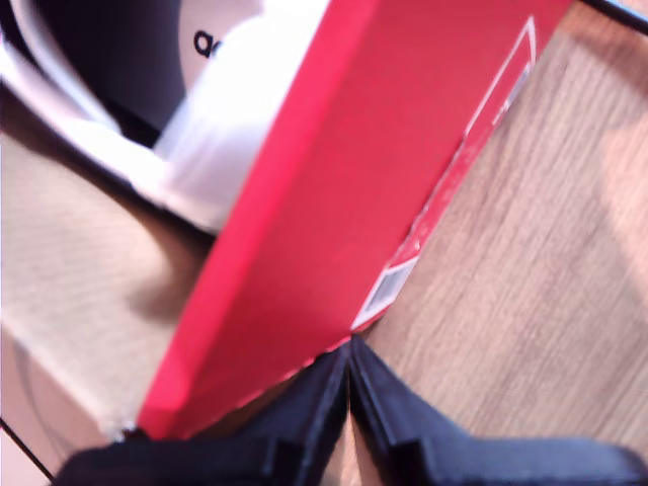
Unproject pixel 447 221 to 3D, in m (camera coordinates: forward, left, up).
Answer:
(0.130, -0.032, 0.009)

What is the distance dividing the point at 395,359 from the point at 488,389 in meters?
0.028

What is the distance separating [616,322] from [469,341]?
0.036 meters

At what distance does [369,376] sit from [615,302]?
0.064m

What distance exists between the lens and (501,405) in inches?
5.03

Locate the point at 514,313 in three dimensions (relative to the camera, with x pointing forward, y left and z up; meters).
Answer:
(0.124, -0.048, -0.017)

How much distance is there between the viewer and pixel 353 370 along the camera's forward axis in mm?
109

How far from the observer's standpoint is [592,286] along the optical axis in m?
0.115

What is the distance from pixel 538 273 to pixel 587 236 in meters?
0.015

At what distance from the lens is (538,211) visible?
0.391 ft

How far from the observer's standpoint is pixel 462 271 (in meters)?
0.129

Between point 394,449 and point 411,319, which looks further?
point 411,319

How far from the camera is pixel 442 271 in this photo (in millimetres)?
131

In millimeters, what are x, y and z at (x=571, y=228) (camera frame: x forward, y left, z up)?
(116, -59, 6)

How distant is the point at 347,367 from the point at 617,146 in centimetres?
8.4

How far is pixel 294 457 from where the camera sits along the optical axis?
67 millimetres

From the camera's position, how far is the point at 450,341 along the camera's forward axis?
0.132 metres

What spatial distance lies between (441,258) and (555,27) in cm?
6.4

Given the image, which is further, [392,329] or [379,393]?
[392,329]

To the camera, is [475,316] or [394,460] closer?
[394,460]

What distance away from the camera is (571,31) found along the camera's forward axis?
11.2 centimetres
